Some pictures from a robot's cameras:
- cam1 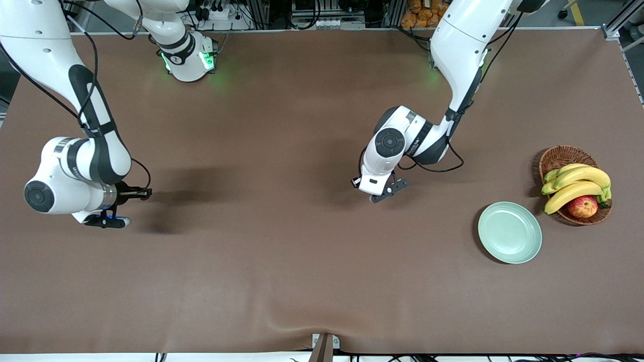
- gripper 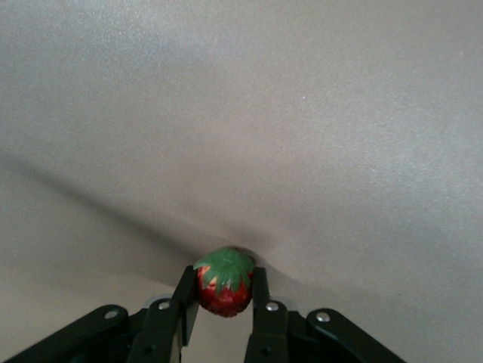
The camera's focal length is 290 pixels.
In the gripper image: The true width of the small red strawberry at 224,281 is 2.7 centimetres.
